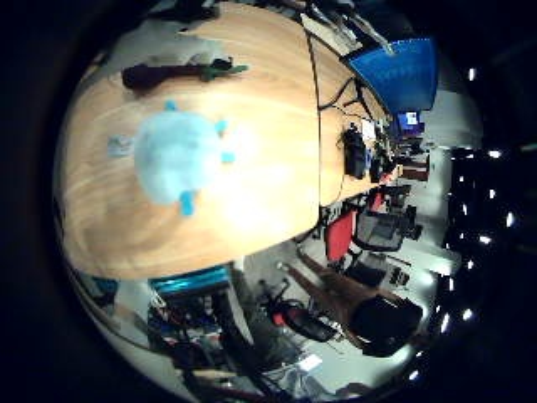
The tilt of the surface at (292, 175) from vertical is 90 degrees.
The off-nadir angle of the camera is 32 degrees.
